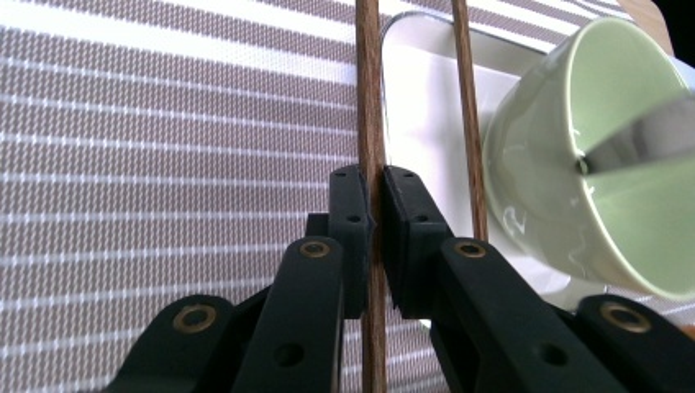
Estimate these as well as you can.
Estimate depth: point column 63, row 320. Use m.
0.106 metres.
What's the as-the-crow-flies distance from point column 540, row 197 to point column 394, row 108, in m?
0.078 metres.
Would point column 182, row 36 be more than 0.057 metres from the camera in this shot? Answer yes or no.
Yes.
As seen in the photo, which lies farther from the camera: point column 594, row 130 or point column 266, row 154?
Point column 594, row 130.
